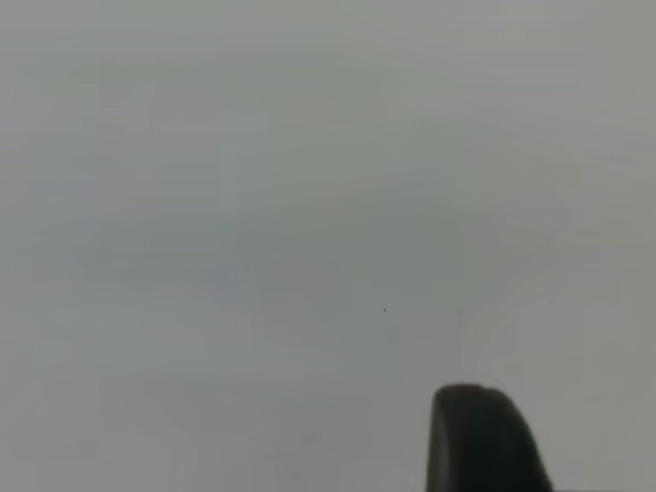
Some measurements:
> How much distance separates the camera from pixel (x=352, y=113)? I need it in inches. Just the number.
20.6
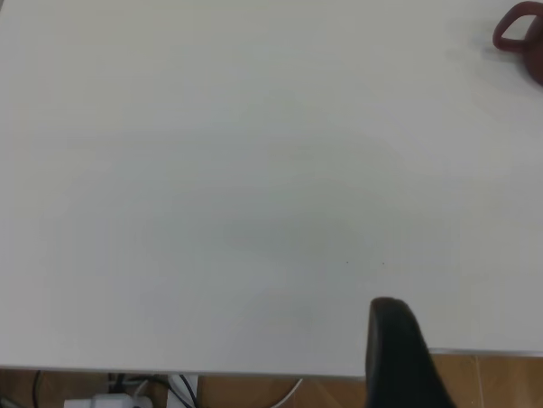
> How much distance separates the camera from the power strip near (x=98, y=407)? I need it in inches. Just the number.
49.5
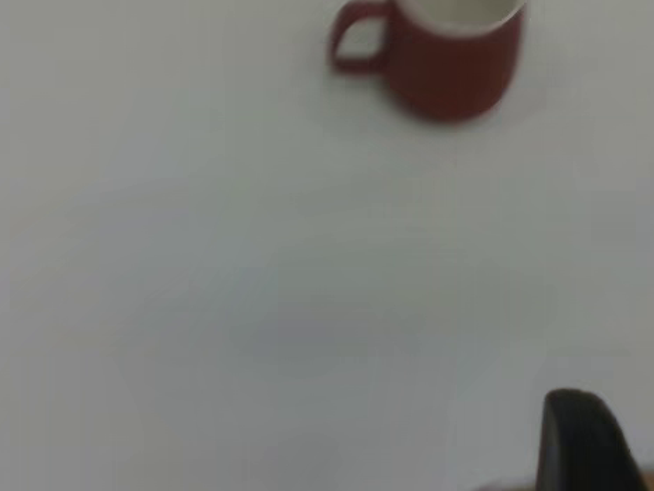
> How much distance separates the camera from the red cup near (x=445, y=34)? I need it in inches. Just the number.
19.4
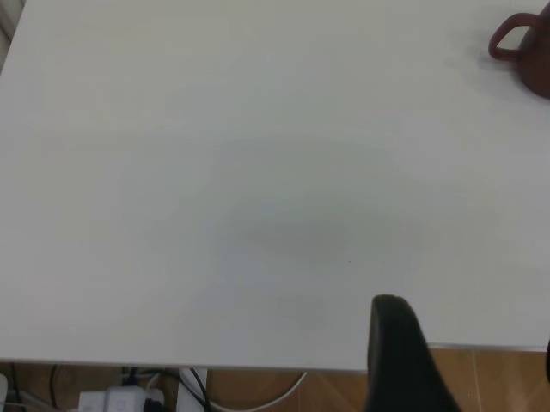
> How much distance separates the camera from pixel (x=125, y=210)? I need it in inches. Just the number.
19.7
